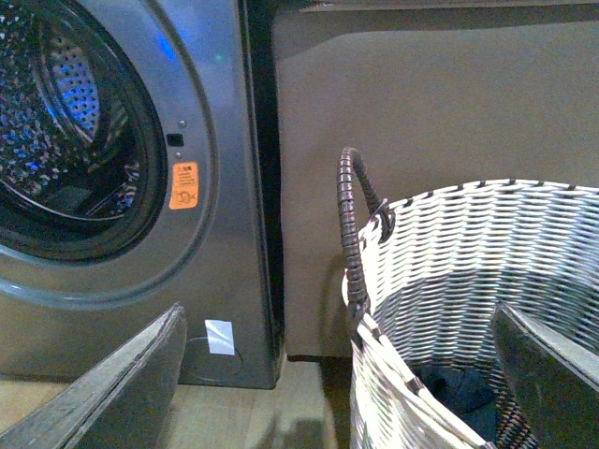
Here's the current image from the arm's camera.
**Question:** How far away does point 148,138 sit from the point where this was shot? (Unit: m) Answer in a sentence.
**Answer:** Point 148,138 sits about 0.43 meters away.

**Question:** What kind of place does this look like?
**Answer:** It looks like a laundry area with a large front-loading machine.

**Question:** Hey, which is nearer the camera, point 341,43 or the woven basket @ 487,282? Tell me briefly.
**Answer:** Going with point 341,43.

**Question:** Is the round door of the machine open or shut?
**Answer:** Shut

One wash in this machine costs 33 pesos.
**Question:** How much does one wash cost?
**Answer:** One wash costs 33 pesos.

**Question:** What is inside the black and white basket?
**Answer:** A dark piece of fabric

